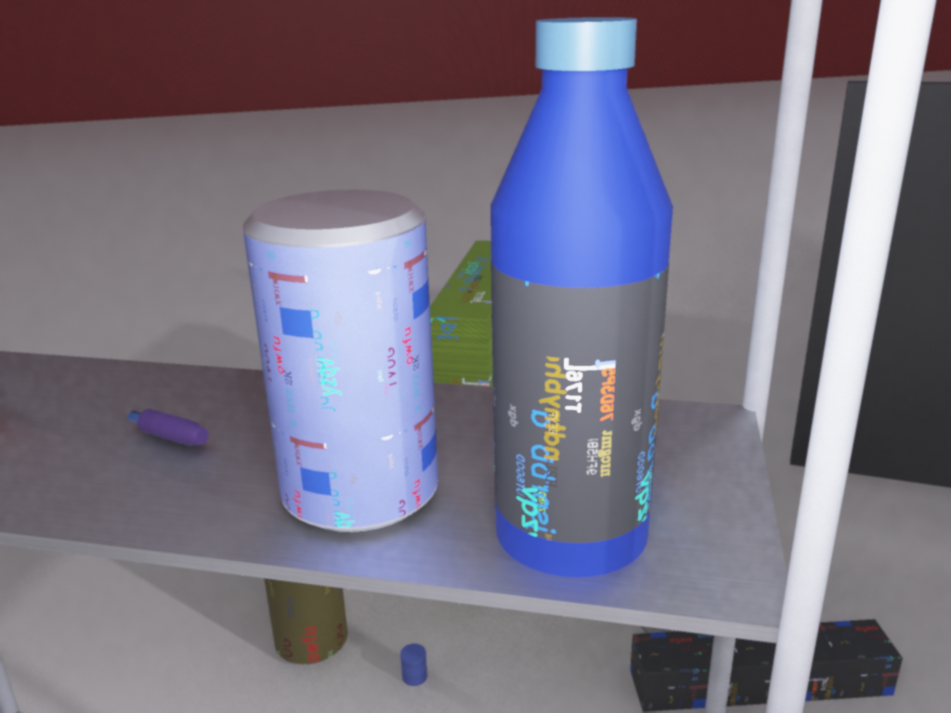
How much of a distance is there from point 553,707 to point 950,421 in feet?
1.426

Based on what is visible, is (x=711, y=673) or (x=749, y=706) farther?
(x=749, y=706)

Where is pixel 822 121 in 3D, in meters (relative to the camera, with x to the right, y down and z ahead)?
(1.297, -0.880, 3.121)

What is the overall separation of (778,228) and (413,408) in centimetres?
18.5

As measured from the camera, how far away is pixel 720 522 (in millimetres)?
328

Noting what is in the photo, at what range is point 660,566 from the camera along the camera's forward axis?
30.4cm

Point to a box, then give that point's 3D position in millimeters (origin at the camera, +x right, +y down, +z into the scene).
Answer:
(834,671), at (272, 239, 632)

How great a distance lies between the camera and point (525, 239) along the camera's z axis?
256 mm

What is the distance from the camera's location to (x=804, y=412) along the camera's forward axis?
2.584 ft

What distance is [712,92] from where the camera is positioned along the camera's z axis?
3949 mm

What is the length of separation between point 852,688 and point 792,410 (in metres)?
0.483

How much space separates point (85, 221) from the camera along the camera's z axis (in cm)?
202.7

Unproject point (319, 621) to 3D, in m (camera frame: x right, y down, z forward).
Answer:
(-0.126, 0.213, 0.670)

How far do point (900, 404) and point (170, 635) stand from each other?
680 millimetres

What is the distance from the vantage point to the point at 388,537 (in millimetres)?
324

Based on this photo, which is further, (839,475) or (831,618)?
(831,618)

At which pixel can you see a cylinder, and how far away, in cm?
(413, 664), 65.7 cm

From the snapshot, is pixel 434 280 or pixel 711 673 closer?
pixel 711 673

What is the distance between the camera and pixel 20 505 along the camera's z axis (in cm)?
35.0
